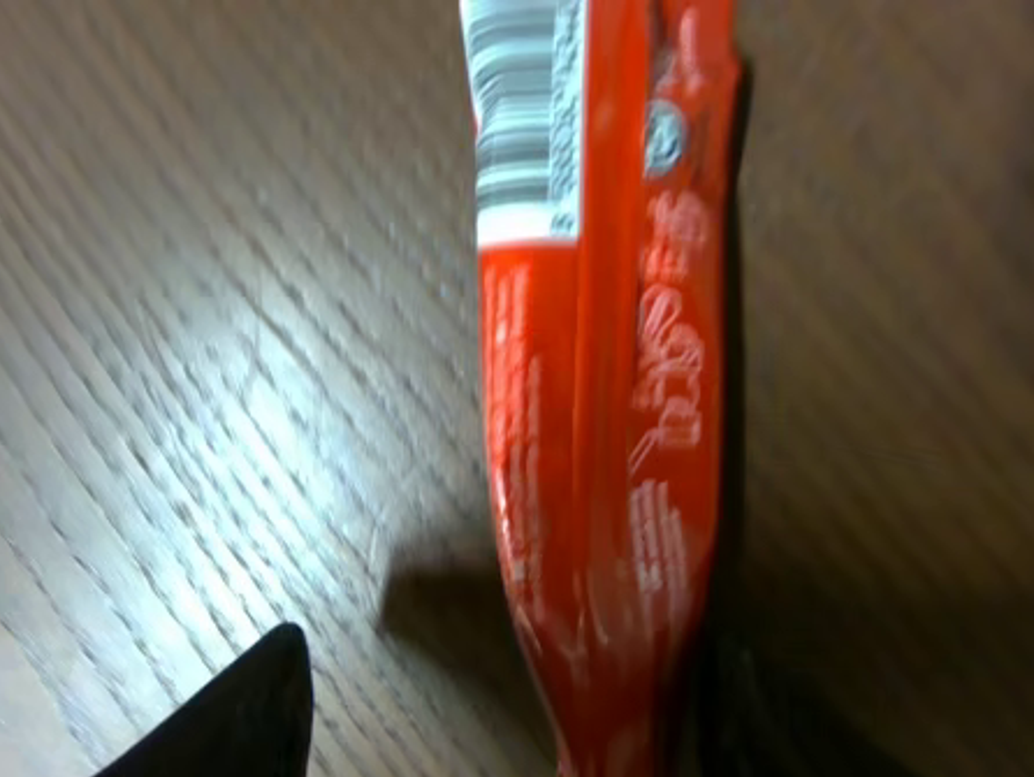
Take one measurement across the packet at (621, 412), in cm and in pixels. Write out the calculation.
Physical size ≈ 2.7 cm
Opposite edges: (486, 420), (720, 407)
Apparent size = √((720 − 486)² + (420 − 407)²) = 234 px
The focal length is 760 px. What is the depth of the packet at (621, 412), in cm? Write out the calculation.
Depth = focal length × physical size ÷ apparent size = 760 × 2.7 ÷ 234 = 8.8 cm
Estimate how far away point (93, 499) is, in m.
0.115
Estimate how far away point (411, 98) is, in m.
0.099
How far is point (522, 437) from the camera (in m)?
0.084
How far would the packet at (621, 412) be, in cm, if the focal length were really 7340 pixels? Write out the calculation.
Depth = focal length × physical size ÷ apparent size = 7340 × 2.7 ÷ 234 = 84.7 cm
